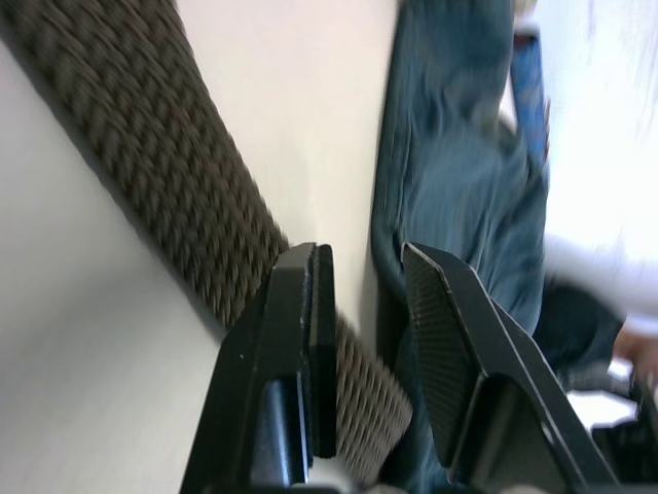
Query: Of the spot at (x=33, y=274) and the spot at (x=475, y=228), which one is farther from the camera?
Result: the spot at (x=475, y=228)
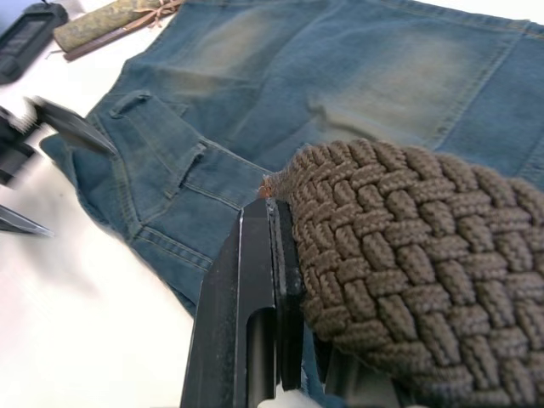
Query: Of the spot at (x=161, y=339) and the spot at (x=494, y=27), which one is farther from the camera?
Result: the spot at (x=494, y=27)
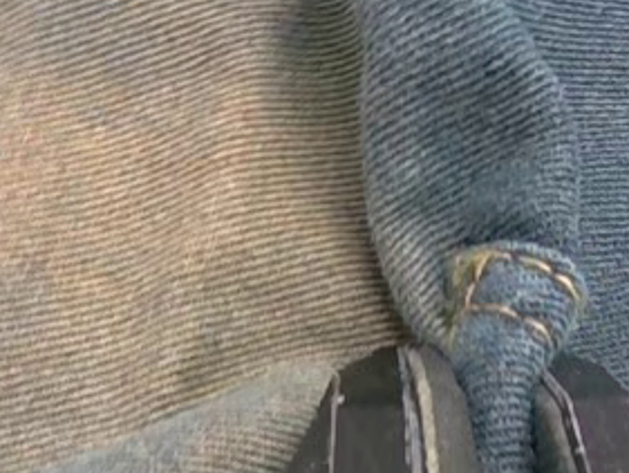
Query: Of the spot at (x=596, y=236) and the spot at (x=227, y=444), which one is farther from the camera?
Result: the spot at (x=596, y=236)
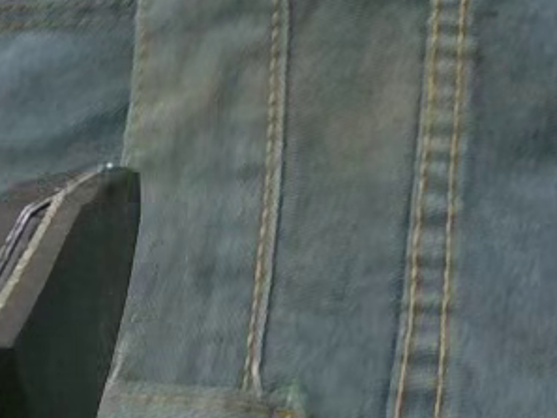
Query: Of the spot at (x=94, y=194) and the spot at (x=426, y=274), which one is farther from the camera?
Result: the spot at (x=426, y=274)
